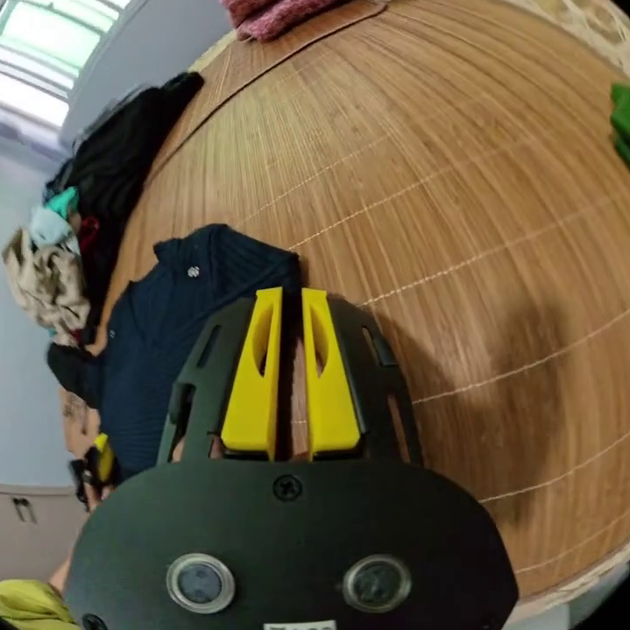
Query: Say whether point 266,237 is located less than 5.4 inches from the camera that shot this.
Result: No.
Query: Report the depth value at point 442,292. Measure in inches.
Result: 5.2 inches.
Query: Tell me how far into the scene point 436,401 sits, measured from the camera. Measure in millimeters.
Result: 123 millimeters.
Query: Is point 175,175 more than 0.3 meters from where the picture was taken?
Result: Yes.
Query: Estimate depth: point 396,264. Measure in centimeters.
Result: 15.0 centimeters.
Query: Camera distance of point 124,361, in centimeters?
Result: 31.4 centimeters.
